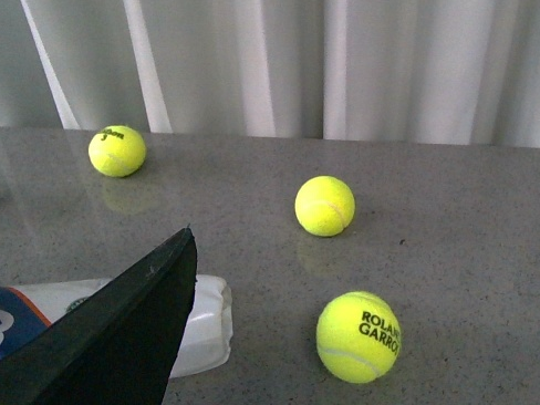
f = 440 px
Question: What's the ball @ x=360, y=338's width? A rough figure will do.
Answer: about 7 centimeters

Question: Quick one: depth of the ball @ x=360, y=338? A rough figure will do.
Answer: about 33 centimeters

